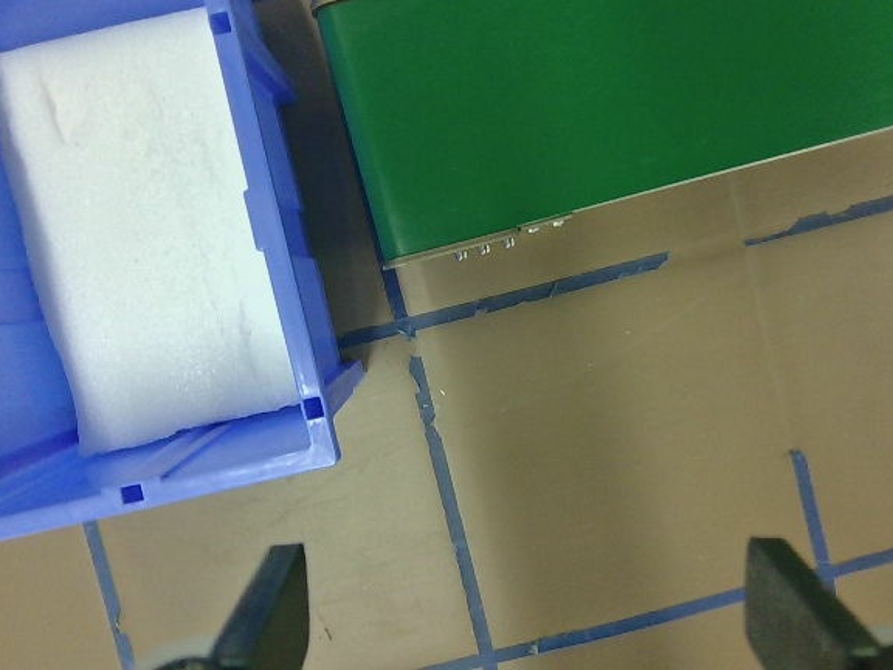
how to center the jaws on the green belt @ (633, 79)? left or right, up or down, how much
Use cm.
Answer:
8.5 centimeters to the right and 15.7 centimeters up.
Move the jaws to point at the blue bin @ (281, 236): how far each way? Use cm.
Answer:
10.2 centimeters to the left and 6.8 centimeters up.
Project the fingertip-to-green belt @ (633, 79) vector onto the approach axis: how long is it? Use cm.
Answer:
Approximately 27.3 centimeters.
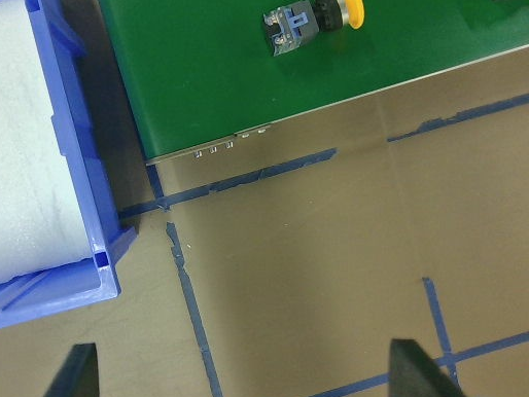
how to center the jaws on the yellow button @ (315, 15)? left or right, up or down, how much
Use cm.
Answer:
8.4 centimeters to the right and 17.3 centimeters up.
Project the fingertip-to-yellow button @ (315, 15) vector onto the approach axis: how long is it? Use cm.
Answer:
Approximately 26.7 centimeters.
